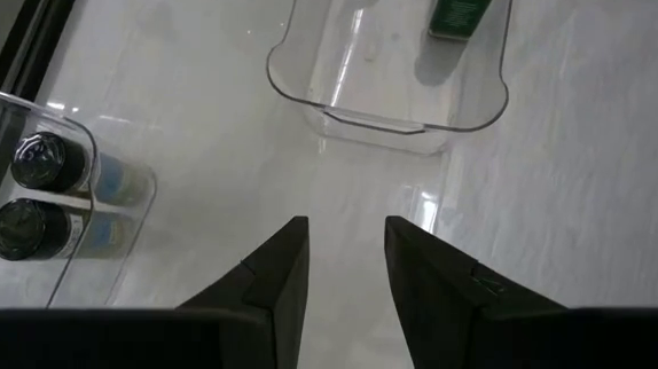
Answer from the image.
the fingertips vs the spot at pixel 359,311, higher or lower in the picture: higher
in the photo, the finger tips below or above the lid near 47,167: below
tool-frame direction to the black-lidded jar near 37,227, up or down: down
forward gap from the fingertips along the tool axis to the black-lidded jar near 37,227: 13 cm
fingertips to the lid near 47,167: 26 cm
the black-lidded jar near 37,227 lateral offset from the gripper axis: 21 cm to the left
